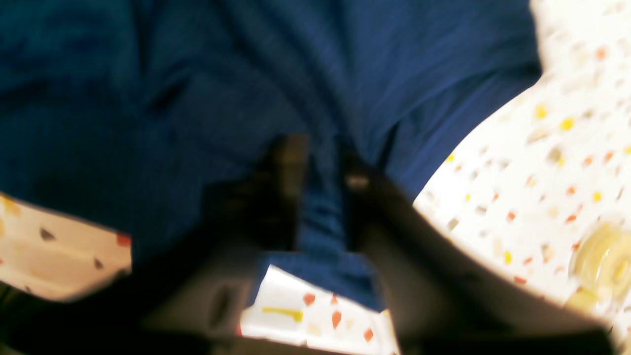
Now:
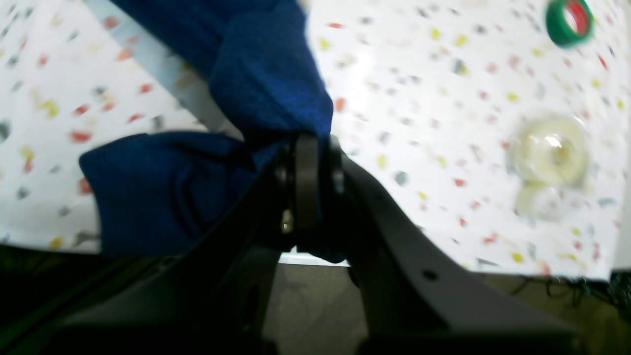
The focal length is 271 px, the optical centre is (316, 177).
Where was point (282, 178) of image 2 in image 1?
on the gripper
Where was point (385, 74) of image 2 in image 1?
[473, 156]
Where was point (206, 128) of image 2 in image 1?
hidden
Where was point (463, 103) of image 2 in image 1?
[546, 198]
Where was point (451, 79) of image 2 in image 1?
[542, 170]
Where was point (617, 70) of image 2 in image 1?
out of view
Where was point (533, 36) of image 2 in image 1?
out of view
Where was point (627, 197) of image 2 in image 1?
out of view
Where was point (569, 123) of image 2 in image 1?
out of view
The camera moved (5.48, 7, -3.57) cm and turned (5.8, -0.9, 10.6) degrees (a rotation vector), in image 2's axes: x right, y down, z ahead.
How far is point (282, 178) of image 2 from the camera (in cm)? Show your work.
Same point in image 1: it moves with the camera, so can't triangulate
Estimated depth ≈ 9.4 cm
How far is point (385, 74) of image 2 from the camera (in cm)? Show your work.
Same point in image 1: (473, 156)
Lens distortion: small
Corrected for the turn = (473, 156) rotated by (-5.8, 0.9, -10.6) degrees = (473, 154)
Shift in x = 473 - 385 = 88 px
Pixels from centre = 473 - 316 = 157 px
Depth = (focal length × move right - pixels from centre × move ahead) / shift = (271 × 5.48 - 157 × (-3.57)) / 88 = (1485.08 - (-560.49)) / 88 = 2045.57 / 88 = 23.2 cm
